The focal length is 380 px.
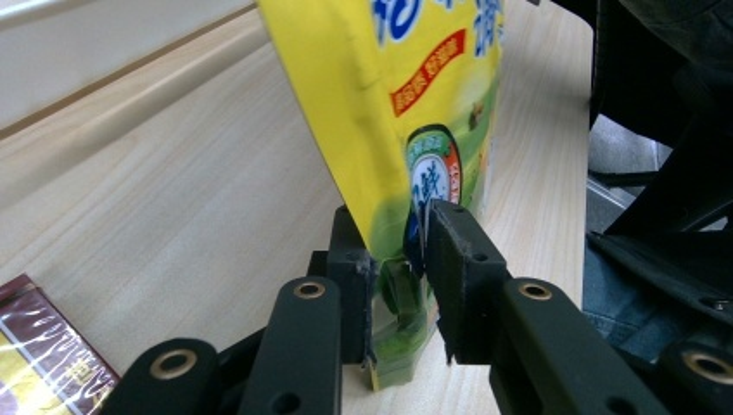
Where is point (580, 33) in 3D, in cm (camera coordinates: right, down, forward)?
(24.0, -19.6, 41.9)

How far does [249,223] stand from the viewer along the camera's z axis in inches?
6.62

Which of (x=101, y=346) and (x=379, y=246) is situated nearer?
(x=379, y=246)

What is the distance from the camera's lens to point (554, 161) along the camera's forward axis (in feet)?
0.88

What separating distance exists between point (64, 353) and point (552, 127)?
0.31m

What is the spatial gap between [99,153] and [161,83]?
5.3 cm

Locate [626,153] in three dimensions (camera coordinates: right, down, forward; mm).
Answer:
(1049, -221, 1503)

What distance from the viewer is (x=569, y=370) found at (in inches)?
2.00

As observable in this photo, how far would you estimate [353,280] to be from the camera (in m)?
0.08

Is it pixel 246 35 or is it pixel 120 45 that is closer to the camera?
pixel 120 45

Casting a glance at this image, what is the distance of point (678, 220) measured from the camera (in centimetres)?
44.5

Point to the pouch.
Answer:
[407,111]

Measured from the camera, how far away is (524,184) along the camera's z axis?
243mm

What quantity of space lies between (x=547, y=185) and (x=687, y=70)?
0.23 metres

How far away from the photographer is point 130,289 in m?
0.14

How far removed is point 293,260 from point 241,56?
139 mm

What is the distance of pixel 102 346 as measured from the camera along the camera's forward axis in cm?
12.6

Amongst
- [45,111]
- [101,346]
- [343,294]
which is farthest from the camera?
[45,111]
